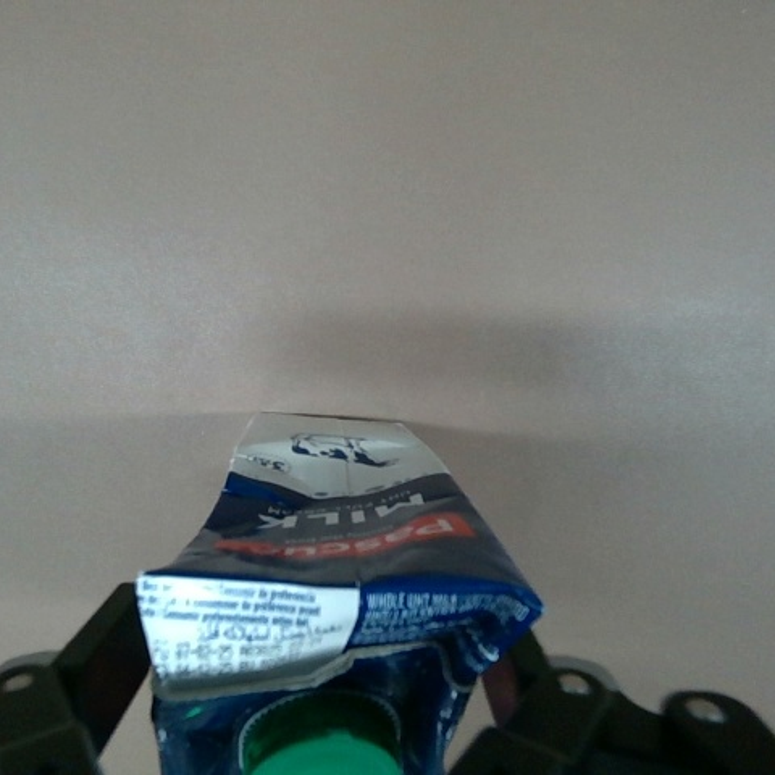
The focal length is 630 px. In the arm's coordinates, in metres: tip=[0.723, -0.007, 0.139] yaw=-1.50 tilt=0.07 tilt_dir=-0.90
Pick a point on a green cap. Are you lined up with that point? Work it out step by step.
Green cap: pixel (318, 733)
Where the gripper would land: (314, 631)
Offset right in the picture ≈ 0.001 m
Offset up in the picture ≈ 0.005 m (measured parallel to the ground, though from here the point appears below the landing spot)
Picture right, in the arm's axes = (cos(yaw), sin(yaw)) = (cos(-1.50), sin(-1.50)) = (0.071, -0.997)
Picture up, in the arm's axes = (-sin(yaw), cos(yaw)) = (0.997, 0.071)
Move = offset right × picture right + offset up × picture up = 0.001 × (0.071, -0.997) + 0.005 × (0.997, 0.071) = (0.005, -0.001) m
Goal = tip + move = (0.723, -0.007) + (0.005, -0.001) = (0.728, -0.008) m
Length of the move = √(0.005² + (-0.001)²) = 0.005 m
Lined up (within 0.02 m)? 0.005 < 0.02, so yes
